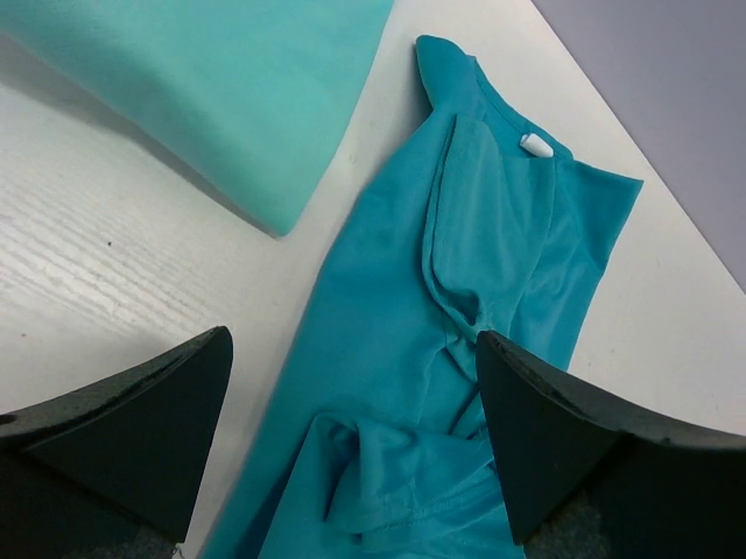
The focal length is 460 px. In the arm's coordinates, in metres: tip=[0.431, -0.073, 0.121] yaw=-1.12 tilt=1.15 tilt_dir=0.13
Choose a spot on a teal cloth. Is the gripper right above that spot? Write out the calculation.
Teal cloth: at (247, 86)
Spot straight below the gripper: (247, 343)
Gap right in the image ≈ -0.022 m
Gap up in the image ≈ 0.112 m
Image right, in the arm's axes = (cos(yaw), sin(yaw)) = (cos(-1.12), sin(-1.12)) = (0.436, -0.900)
Image up, in the arm's axes = (-sin(yaw), cos(yaw)) = (0.900, 0.436)
Move = gap right · image right + gap up · image up = -0.022 · (0.436, -0.900) + 0.112 · (0.900, 0.436) = (0.091, 0.069) m
Target = tip + move = (0.431, -0.073) + (0.091, 0.069) = (0.522, -0.004) m
Length of the move = √(0.091² + 0.069²) = 0.114 m
Lined up (within 0.02 m)? 0.114 ≥ 0.02, so no
